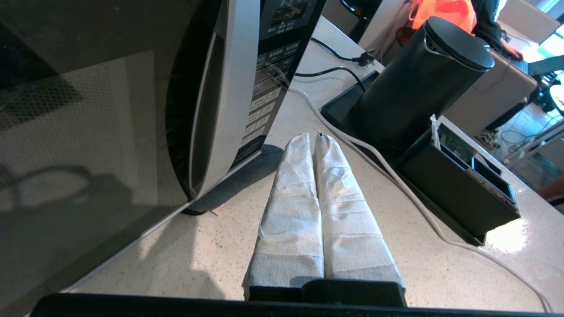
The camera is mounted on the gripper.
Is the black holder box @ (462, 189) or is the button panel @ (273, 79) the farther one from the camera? the black holder box
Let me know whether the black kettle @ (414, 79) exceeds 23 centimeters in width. nope
